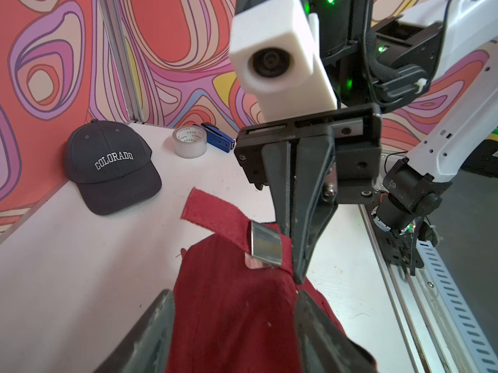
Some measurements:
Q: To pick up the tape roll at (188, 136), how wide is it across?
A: 8.8 centimeters.
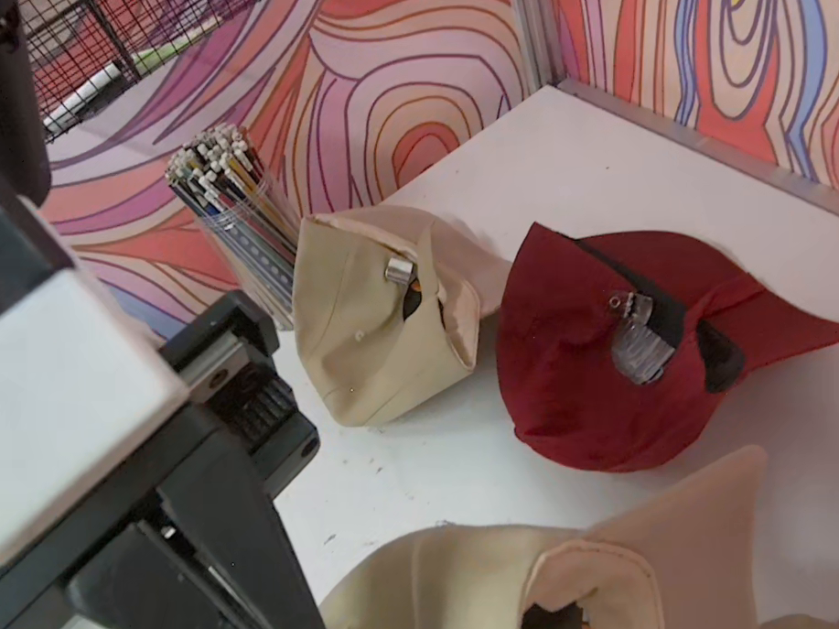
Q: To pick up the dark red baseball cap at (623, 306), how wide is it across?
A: 18.9 centimeters.
